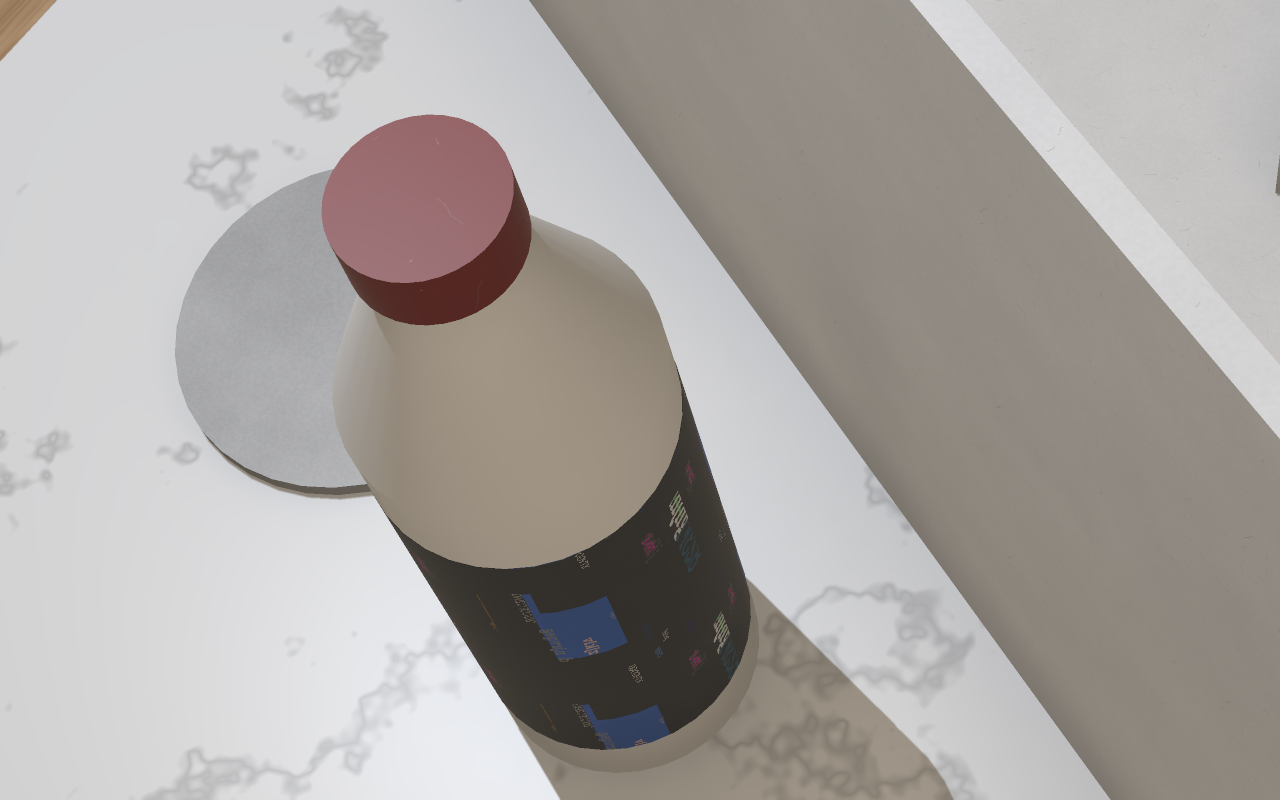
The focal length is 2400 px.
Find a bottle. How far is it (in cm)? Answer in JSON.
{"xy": [535, 451], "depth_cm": 39.1}
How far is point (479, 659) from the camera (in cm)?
47.8
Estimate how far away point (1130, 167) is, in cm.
55.5
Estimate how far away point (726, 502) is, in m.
0.536
